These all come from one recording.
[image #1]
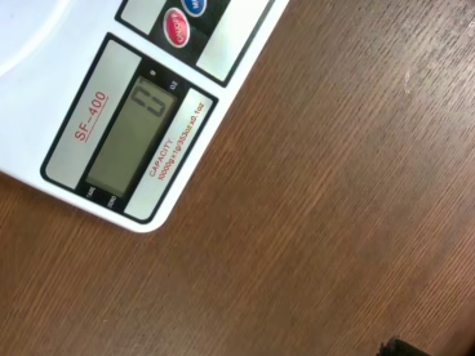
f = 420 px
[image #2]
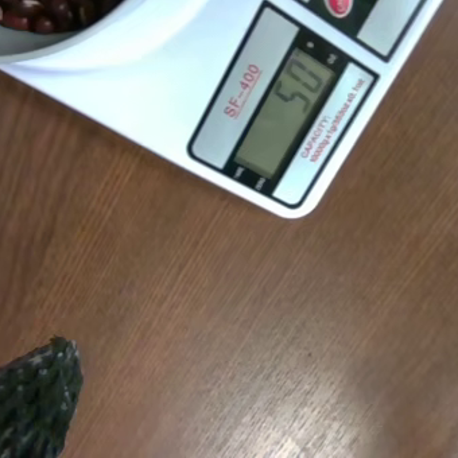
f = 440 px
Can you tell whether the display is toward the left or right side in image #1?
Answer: left
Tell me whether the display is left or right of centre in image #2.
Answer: right
